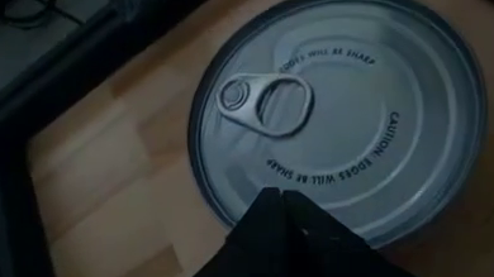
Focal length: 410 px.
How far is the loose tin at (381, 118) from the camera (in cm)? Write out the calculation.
True size: about 8.1 cm
Endpoints: (197, 91), (482, 133)
Size in the image = sqrt((482 - 197)^2 + (133 - 91)^2) = 288 px
Distance = focal length * true size / size in the image = 410 * 8.1 / 288 = 11.5 cm
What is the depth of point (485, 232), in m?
0.117
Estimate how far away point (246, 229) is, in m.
0.080
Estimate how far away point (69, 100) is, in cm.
19.8
